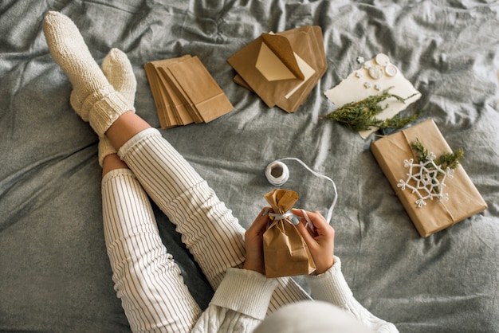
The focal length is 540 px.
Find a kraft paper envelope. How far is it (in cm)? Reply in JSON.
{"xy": [304, 60], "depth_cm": 123.9}
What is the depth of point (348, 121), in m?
1.176
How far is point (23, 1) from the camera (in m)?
1.211
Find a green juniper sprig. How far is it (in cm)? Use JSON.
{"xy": [369, 113], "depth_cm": 116.7}
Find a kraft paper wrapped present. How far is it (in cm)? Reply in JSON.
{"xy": [402, 171], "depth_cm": 113.1}
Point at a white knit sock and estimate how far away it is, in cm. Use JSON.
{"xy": [83, 75], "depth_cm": 111.3}
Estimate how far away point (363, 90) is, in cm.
123.3
